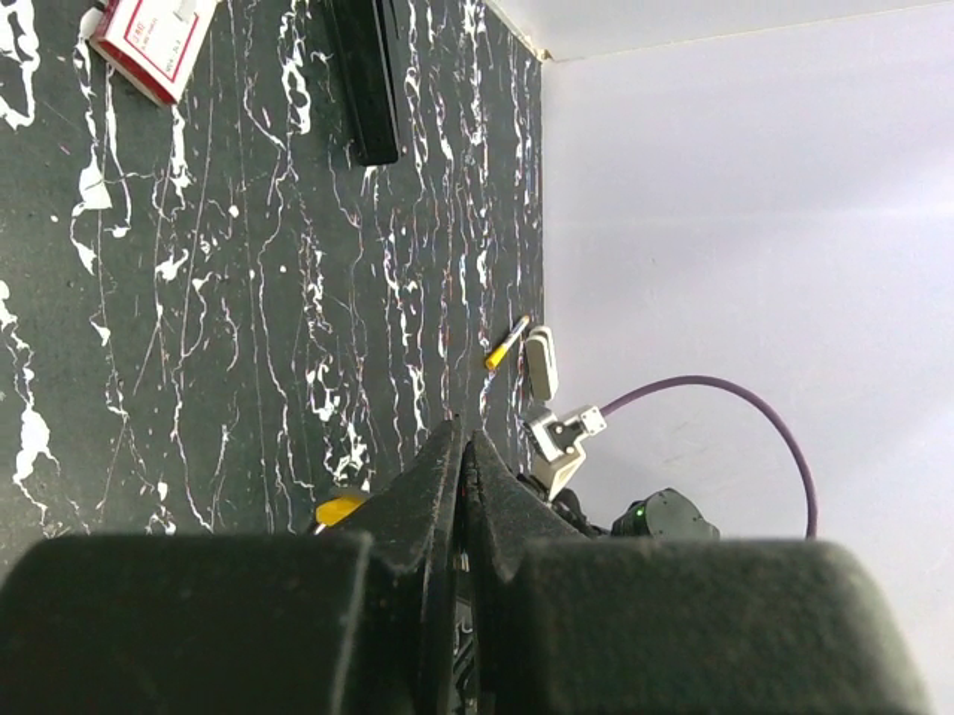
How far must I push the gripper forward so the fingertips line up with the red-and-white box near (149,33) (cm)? 19.8
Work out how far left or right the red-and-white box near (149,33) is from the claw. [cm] 14.2 to the left
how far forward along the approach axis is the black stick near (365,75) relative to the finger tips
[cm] 33.0
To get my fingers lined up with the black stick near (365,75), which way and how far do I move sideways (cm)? 7.0 to the left
